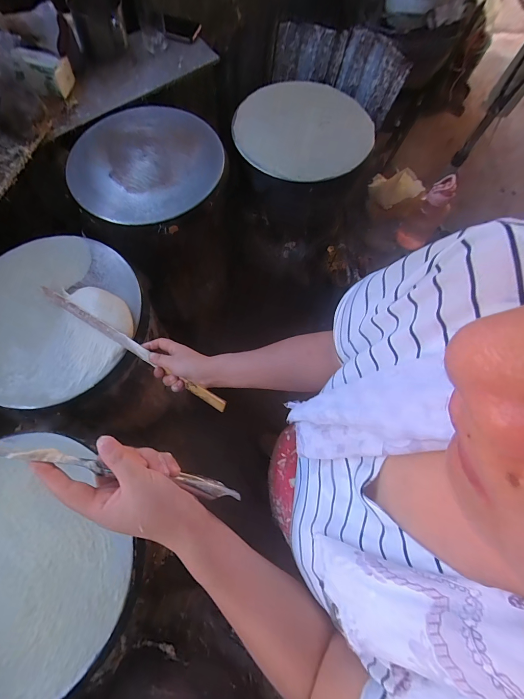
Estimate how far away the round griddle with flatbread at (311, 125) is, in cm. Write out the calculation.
Opposite edges: (231, 131), (374, 131)
Actual size ≈ 36.4 cm
Size in pixels = 374 − 231 = 143 px
Focal length ≈ 300 px
Depth = focal length × actual size / size in pixels = 300 × 36.4 / 143 = 76.4 cm
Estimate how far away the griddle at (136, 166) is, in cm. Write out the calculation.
Opposite edges: (65, 166), (224, 166)
Actual size ≈ 36.7 cm
Size in pixels = 224 − 65 = 159 px
Depth = focal length × actual size / size in pixels = 300 × 36.7 / 159 = 69.2 cm
